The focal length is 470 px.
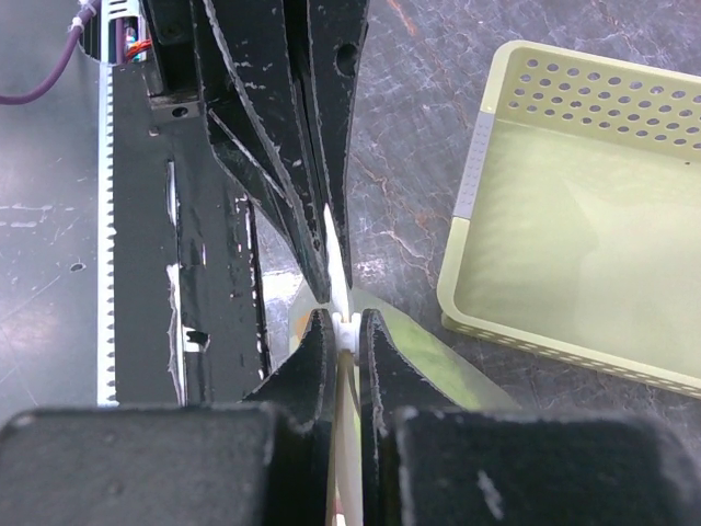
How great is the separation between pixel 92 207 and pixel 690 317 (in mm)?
487

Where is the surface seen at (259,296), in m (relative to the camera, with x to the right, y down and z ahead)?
(-0.072, 0.027, 0.378)

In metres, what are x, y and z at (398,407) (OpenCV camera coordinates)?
(0.008, 0.023, 0.076)

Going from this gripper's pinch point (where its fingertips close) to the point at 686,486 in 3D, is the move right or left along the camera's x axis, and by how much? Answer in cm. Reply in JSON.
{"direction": "right", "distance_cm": 2.2}

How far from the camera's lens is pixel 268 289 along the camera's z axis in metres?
0.379

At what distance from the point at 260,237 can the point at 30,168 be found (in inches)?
8.60

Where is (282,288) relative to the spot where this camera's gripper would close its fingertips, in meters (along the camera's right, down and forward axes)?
(-0.054, 0.003, 0.229)

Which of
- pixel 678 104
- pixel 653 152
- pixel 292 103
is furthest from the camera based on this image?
pixel 653 152

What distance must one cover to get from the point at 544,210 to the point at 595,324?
0.319 feet

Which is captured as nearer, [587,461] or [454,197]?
[587,461]

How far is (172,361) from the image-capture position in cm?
36.2

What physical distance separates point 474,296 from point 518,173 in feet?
0.370

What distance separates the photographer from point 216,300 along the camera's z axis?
375 mm

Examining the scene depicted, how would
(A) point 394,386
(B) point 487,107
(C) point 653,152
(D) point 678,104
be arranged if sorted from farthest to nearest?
(C) point 653,152, (D) point 678,104, (B) point 487,107, (A) point 394,386

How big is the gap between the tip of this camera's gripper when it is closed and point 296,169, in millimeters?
49

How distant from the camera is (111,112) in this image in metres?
0.429

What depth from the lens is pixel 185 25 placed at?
0.474ft

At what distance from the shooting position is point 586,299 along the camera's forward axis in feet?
1.181

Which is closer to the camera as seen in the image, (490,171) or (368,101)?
(490,171)

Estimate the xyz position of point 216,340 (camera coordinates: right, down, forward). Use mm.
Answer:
(-103, 60, 366)

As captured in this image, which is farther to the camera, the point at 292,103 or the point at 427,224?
the point at 427,224

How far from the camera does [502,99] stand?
38.1cm

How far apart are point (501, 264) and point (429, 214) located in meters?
0.070

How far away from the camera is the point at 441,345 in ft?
1.141

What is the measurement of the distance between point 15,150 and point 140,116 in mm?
115

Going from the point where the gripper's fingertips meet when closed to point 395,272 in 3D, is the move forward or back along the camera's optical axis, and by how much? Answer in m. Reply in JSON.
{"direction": "forward", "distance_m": 0.227}

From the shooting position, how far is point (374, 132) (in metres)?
0.413
